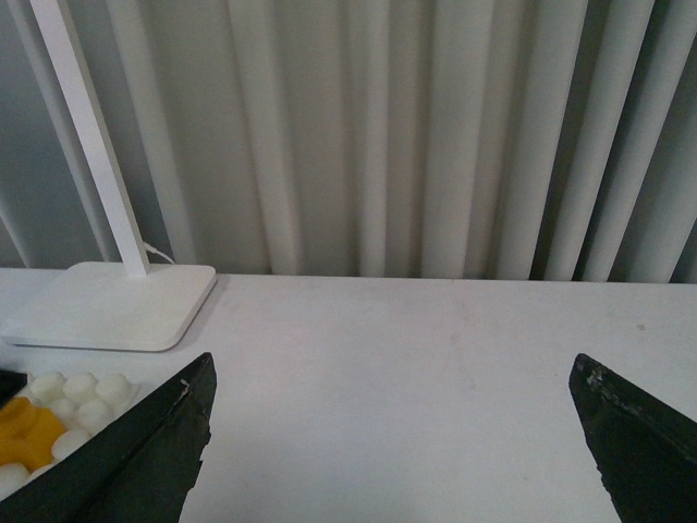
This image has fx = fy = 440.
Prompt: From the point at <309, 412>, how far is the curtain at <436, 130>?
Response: 34.8 cm

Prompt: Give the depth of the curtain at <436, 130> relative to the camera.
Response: 51.5 cm

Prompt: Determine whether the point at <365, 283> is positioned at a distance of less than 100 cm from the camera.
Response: yep

